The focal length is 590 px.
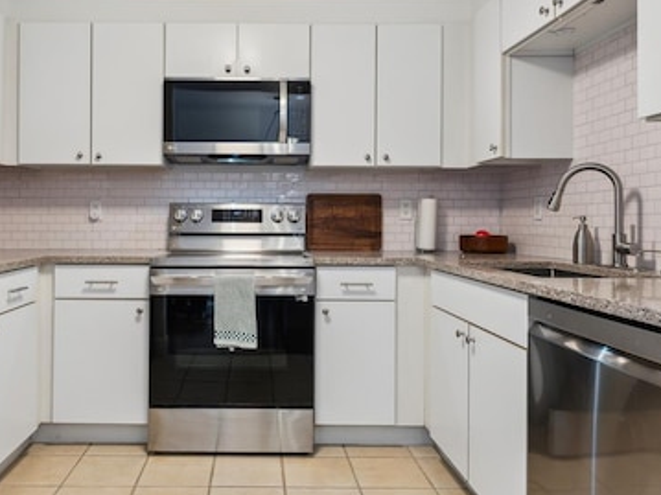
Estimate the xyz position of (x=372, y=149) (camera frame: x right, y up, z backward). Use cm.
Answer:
(21, 50, -305)

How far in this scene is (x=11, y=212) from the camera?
315 cm

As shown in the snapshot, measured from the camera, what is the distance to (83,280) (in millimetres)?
2652

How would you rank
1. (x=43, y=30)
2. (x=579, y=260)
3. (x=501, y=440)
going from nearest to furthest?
1. (x=501, y=440)
2. (x=579, y=260)
3. (x=43, y=30)

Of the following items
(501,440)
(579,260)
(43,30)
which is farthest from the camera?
(43,30)

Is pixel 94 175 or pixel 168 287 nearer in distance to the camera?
pixel 168 287

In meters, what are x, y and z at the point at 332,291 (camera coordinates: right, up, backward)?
(0.00, -0.21, -2.76)

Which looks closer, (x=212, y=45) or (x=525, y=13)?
(x=525, y=13)

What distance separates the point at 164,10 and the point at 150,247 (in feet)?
4.13

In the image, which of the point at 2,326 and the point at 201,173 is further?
the point at 201,173

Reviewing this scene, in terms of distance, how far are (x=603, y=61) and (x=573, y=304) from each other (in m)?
1.44

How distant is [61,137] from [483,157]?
6.89ft

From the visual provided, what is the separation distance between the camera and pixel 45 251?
10.2 ft

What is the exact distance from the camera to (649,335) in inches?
47.1

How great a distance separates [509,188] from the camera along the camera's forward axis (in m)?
3.36

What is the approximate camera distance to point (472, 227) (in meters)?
3.42

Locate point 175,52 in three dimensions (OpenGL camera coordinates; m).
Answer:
(-0.78, 0.98, -2.91)

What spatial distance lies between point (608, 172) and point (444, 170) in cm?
125

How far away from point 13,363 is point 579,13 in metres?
2.54

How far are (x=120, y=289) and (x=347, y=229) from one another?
1266mm

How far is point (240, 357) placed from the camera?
2647 mm

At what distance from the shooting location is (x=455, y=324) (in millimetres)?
2379

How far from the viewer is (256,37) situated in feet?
9.70
